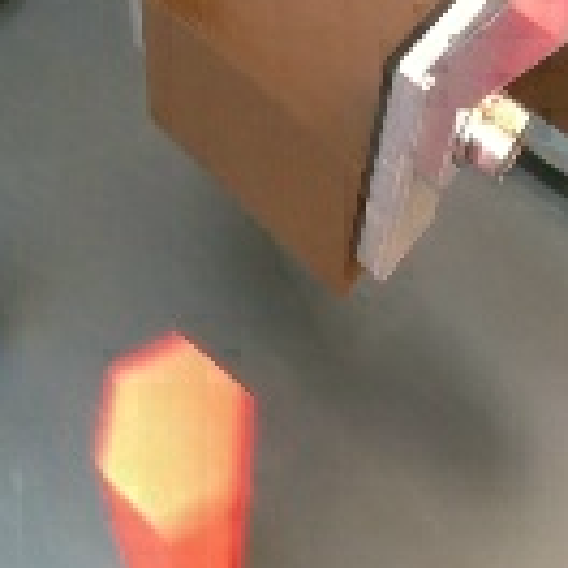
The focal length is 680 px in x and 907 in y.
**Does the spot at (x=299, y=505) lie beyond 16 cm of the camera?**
yes

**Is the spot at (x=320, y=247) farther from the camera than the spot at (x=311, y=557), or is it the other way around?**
spot at (x=311, y=557)

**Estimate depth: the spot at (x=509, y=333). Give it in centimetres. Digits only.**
23.1

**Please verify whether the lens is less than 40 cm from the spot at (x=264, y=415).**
yes

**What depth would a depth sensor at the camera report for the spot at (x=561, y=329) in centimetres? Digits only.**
23.3

